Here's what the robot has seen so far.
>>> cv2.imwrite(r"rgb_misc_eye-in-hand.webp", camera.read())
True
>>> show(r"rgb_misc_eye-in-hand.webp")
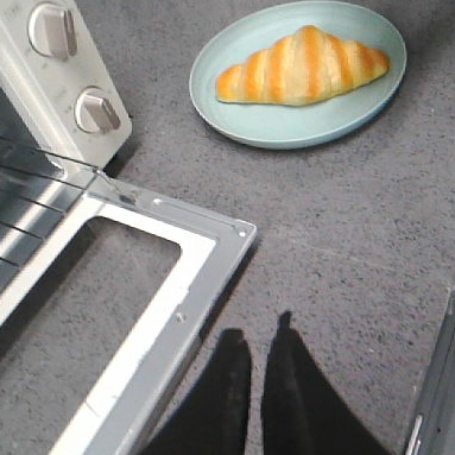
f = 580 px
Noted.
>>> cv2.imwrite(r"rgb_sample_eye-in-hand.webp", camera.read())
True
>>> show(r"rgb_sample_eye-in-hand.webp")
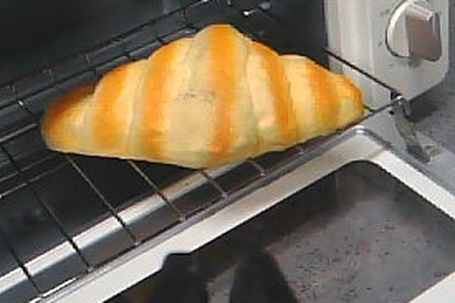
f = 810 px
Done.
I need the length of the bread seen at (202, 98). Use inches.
5.5 inches.
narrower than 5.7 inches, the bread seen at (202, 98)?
Yep.
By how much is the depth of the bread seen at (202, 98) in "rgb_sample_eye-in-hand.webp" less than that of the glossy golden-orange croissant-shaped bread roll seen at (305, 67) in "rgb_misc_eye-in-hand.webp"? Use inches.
5.4 inches.
